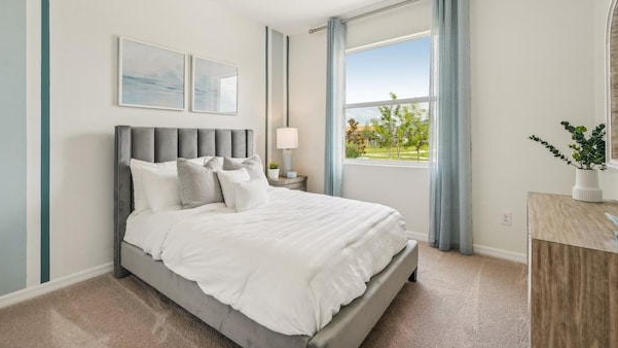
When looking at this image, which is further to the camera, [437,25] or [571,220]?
[437,25]

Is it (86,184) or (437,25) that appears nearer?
(86,184)

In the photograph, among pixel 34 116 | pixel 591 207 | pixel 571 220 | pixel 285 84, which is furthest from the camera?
pixel 285 84

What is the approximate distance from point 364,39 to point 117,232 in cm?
337

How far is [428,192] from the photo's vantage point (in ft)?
10.6

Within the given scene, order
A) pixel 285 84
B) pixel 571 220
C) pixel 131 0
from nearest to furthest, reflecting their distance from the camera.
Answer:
pixel 571 220 < pixel 131 0 < pixel 285 84

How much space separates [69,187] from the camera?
2.28m

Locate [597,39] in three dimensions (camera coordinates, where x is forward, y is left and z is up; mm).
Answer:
(2232, -2242, 1042)

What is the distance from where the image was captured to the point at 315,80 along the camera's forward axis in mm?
4005

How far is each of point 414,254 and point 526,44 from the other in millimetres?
2174

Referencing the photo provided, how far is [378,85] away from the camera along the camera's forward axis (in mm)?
3628

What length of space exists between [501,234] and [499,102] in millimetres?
1284

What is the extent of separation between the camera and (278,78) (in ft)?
13.6

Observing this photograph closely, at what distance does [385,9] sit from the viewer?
3.36m

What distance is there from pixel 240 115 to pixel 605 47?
3.29 m

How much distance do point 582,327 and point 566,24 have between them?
103 inches

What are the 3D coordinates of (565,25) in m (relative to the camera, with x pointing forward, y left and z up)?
(2.45, -2.18, 1.27)

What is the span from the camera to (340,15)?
3.65 meters

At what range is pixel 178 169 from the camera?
233 centimetres

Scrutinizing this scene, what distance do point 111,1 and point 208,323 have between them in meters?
2.69

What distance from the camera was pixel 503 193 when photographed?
2.82 meters

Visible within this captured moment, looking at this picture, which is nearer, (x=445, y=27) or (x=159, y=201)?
(x=159, y=201)

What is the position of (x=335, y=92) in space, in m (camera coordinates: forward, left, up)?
(3.75, -0.35, 1.07)
